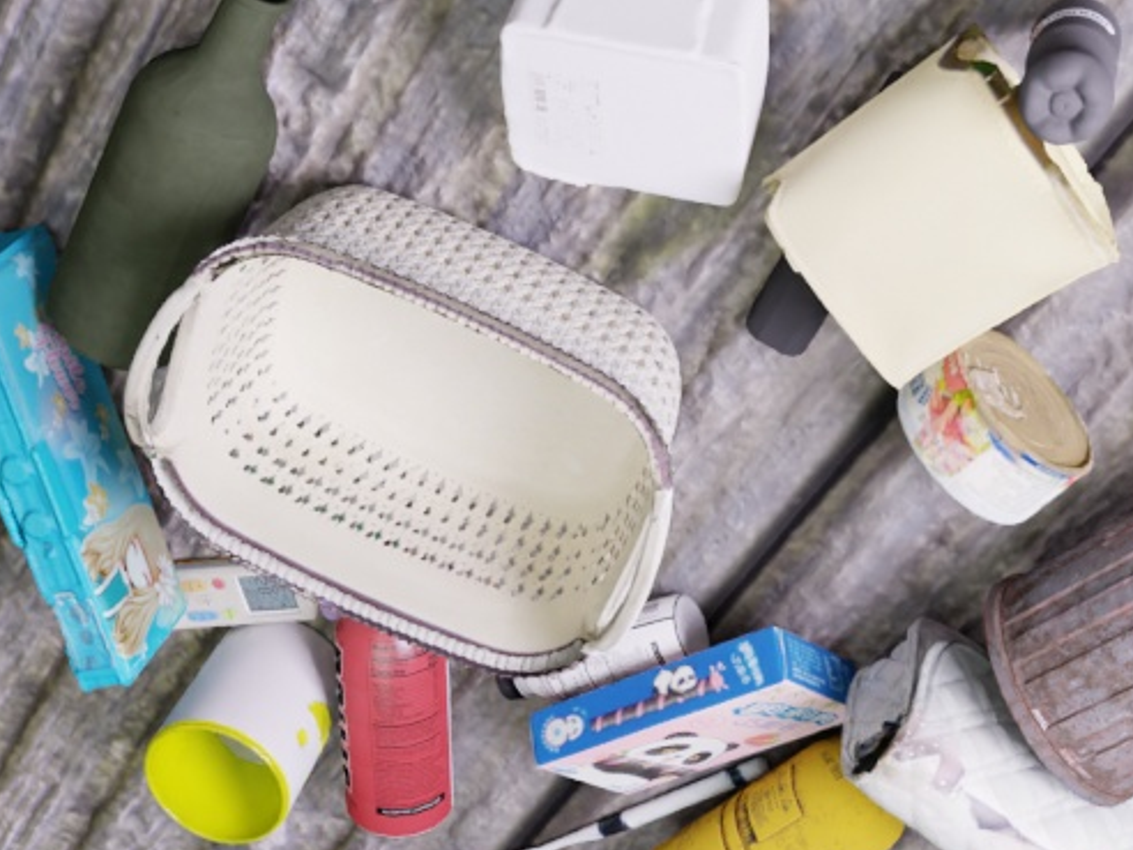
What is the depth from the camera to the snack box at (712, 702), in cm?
110.4
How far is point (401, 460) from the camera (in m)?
0.93
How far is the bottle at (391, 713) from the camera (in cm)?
115.2
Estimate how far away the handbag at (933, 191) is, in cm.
89.8
